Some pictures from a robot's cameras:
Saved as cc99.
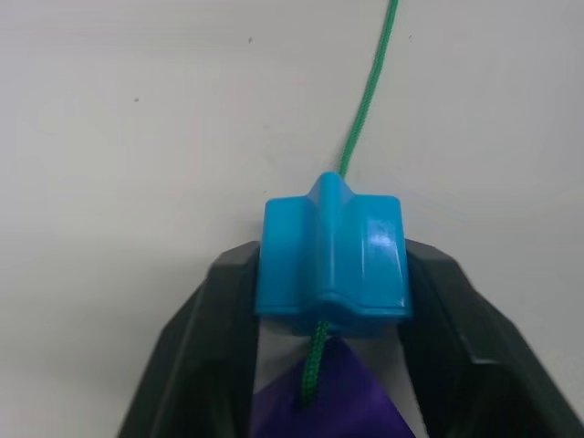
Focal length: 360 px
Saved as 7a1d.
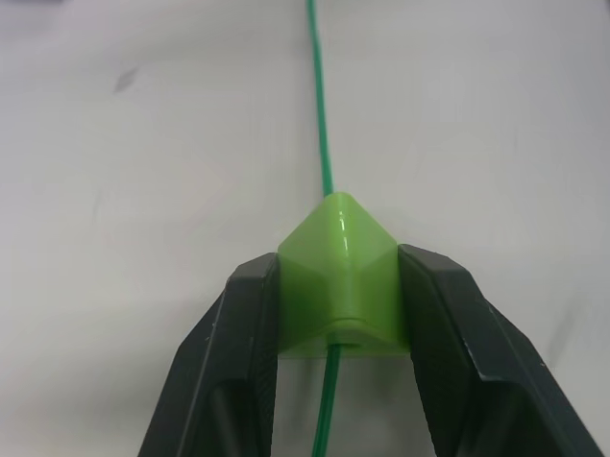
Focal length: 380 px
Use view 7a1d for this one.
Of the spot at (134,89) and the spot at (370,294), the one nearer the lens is the spot at (370,294).
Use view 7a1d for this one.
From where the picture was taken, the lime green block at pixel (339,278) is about 0.079 meters away.
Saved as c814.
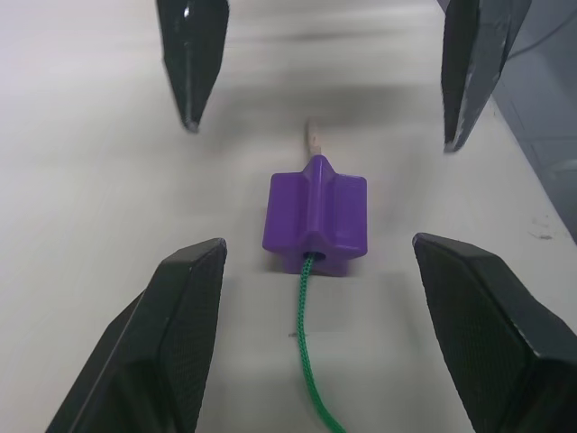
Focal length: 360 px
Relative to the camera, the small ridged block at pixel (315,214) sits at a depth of 0.098 meters.
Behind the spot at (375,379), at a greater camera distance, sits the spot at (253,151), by 0.052 meters.
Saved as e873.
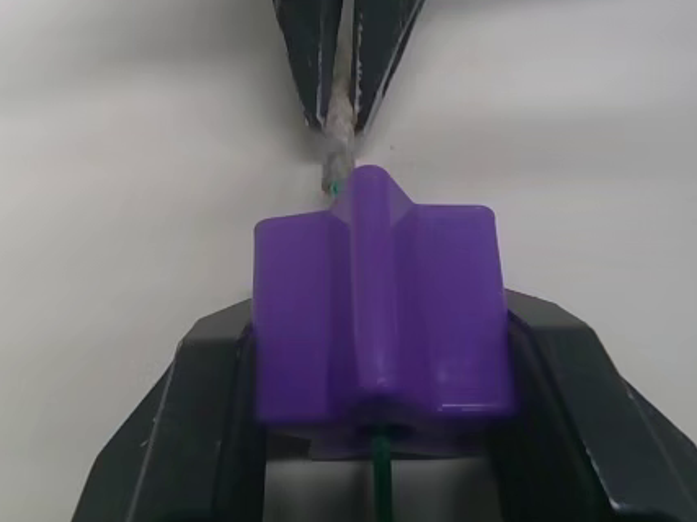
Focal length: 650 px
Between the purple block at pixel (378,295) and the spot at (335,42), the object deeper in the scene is the spot at (335,42).
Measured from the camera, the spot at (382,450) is 0.081 meters away.
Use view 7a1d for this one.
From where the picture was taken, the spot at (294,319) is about 0.084 meters away.
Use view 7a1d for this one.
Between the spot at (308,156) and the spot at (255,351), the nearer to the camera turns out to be the spot at (255,351).
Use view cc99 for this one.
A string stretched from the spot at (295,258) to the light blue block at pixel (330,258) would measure 0.011 meters.
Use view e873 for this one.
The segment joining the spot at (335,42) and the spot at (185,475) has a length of 0.075 meters.
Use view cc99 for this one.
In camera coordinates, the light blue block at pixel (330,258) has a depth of 0.071 meters.
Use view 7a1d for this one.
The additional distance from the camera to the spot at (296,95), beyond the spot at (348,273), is 0.056 meters.
